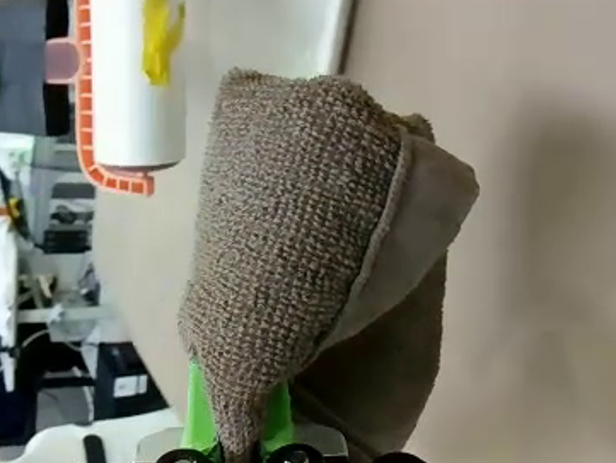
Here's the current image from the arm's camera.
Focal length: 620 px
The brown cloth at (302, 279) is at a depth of 0.117 meters.
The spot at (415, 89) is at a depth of 0.295 meters.
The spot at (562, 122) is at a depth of 0.228 meters.
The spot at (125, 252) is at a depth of 0.668 meters.
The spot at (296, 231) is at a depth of 0.117 meters.
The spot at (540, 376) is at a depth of 0.239 meters.
